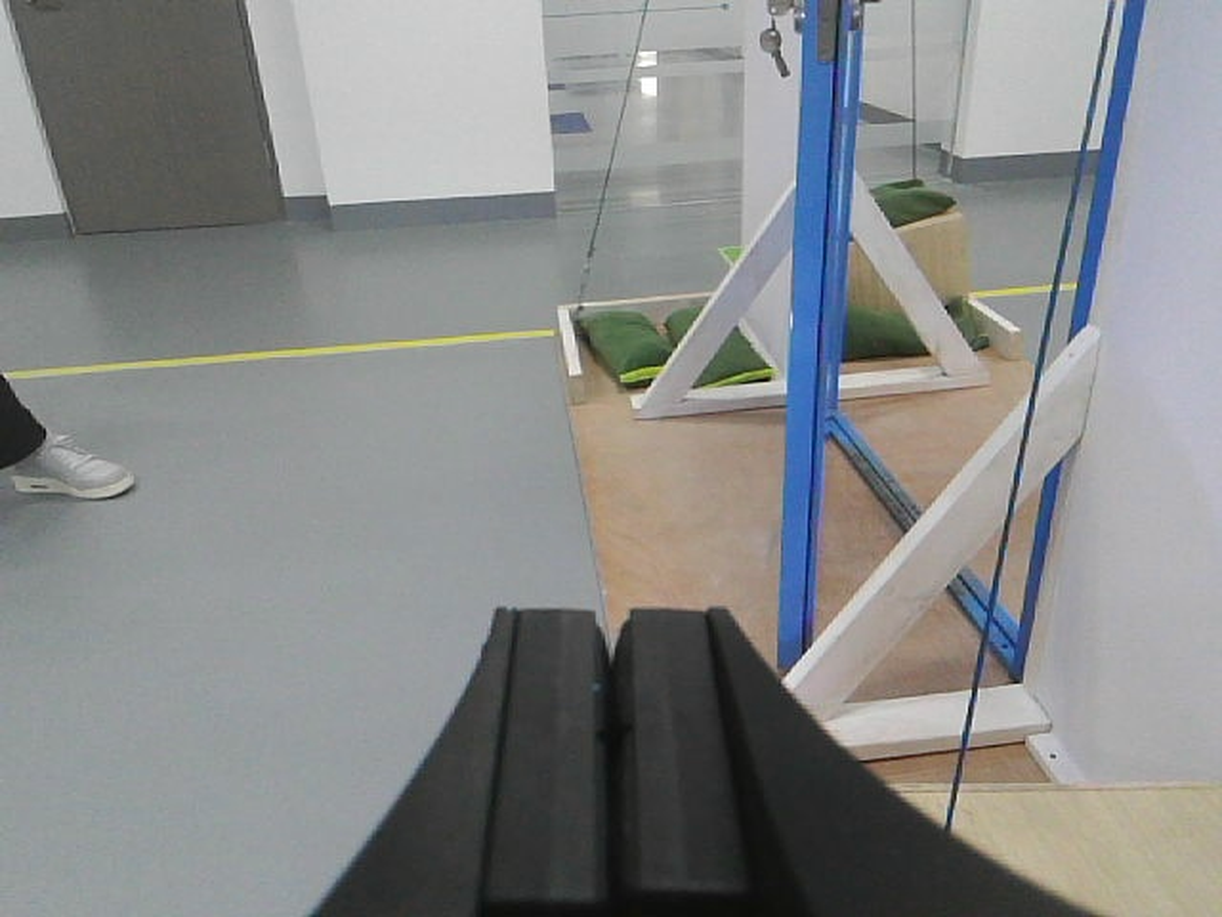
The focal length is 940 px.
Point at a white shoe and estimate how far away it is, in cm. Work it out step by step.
Position in the image: (62, 467)
Edge pixels: (70, 493), (75, 446)
Span in the image = sqrt((75 - 70)^2 + (493 - 446)^2) = 47 px
True span: about 11.1 cm
Distance = focal length * true span / span in the image = 940 * 11.1 / 47 = 222.0 cm
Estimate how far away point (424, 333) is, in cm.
297.8
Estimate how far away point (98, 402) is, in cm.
262.1
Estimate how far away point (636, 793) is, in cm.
8.6
